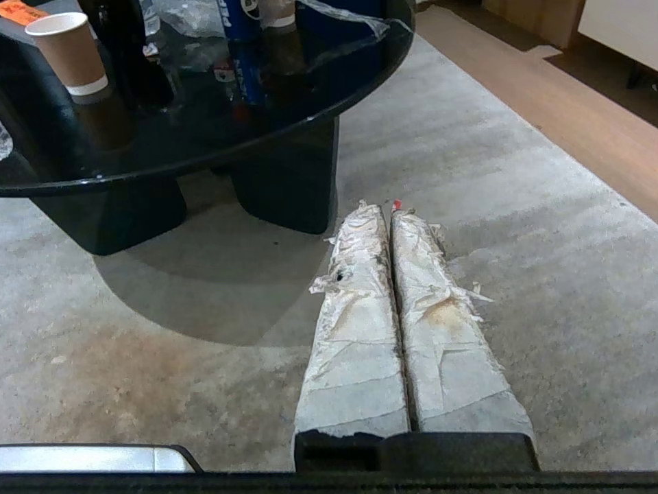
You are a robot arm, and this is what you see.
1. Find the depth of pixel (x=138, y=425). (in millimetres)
About 765 mm.
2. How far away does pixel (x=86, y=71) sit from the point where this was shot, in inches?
About 25.9 in.
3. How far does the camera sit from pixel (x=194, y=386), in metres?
About 0.803 m.
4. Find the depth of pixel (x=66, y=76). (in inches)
About 25.7 in.
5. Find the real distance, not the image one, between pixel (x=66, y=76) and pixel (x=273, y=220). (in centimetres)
About 51.9 cm.
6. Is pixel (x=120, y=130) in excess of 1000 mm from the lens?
No.
